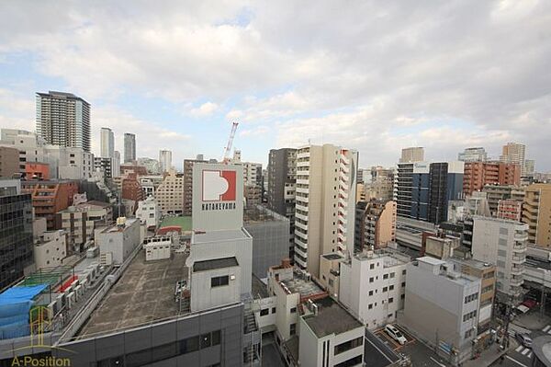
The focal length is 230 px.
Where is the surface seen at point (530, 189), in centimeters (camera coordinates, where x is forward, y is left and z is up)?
(5069, -5555, -140)

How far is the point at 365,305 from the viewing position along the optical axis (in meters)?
27.4

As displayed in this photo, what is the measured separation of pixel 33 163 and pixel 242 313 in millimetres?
71610

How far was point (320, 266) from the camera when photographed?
35312 mm

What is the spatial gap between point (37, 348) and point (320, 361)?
1765cm

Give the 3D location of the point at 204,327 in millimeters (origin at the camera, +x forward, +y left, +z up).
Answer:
(13008, 3981, -8065)

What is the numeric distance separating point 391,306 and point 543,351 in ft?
45.5

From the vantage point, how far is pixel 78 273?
17.7 meters

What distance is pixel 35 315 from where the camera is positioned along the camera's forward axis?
1140 centimetres

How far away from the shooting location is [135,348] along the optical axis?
453 inches

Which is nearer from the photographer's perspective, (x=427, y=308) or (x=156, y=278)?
(x=156, y=278)

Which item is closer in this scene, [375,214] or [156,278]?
[156,278]

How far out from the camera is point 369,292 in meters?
27.6

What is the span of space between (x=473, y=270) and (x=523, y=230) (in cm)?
1325

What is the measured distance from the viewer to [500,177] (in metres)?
77.2

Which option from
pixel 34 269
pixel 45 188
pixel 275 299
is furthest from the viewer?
pixel 45 188

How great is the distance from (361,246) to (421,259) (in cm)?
2572

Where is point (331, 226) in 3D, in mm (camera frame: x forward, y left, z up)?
(40438, -9661, -7506)

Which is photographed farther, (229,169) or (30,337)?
(229,169)

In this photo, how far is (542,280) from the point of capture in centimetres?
3381

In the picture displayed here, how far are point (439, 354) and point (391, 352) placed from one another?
7284mm

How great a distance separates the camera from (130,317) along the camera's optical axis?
42.6ft

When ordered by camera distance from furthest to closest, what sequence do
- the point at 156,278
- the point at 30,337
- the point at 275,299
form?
the point at 275,299 → the point at 156,278 → the point at 30,337
